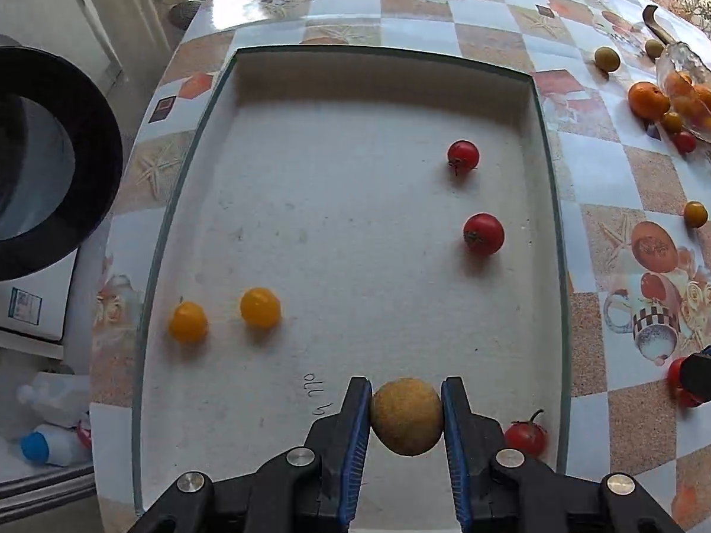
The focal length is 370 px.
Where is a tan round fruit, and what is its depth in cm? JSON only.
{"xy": [404, 406], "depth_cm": 10.7}
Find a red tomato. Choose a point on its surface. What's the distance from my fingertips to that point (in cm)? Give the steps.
Where the fingertips would meet: at (406, 389), depth ≈ 13.1 cm
Red tomato: at (484, 233), depth ≈ 18.5 cm
Ahead = object depth - fingertip depth = 18.5 - 13.1 = 5.4 cm
Right of the fingertips ≈ 4.0 cm
Down from the fingertips ≈ -6.6 cm
Straight-line distance = sqrt(ahead^2 + right^2 + down^2) = sqrt(5.4^2 + 4.0^2 + (-6.6)^2) = 9.4 cm
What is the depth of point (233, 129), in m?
0.21
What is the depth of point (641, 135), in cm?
25.7
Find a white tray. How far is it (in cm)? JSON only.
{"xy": [319, 190], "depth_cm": 20.2}
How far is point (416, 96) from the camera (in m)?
0.23
